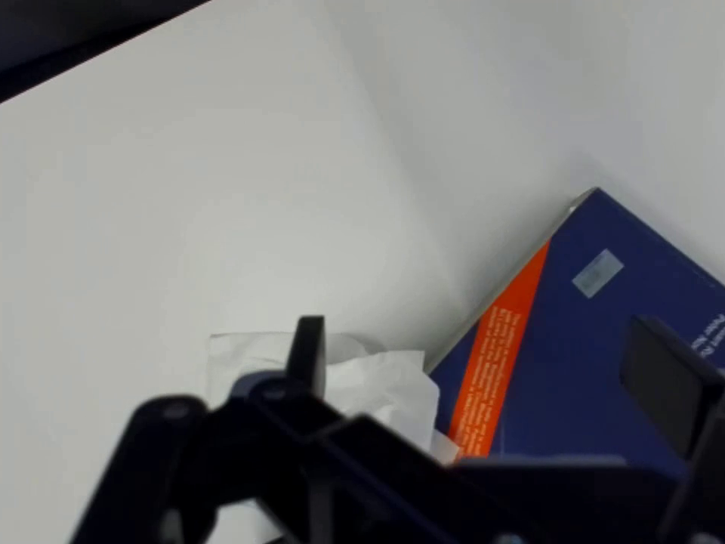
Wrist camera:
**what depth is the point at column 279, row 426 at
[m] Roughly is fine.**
0.10m

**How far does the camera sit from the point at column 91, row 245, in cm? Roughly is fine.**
38cm

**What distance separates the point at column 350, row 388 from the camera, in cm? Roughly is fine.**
33cm

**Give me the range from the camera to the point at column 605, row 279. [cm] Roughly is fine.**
30cm

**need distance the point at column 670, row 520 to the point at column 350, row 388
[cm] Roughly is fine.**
27cm

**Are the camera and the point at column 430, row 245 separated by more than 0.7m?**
nope

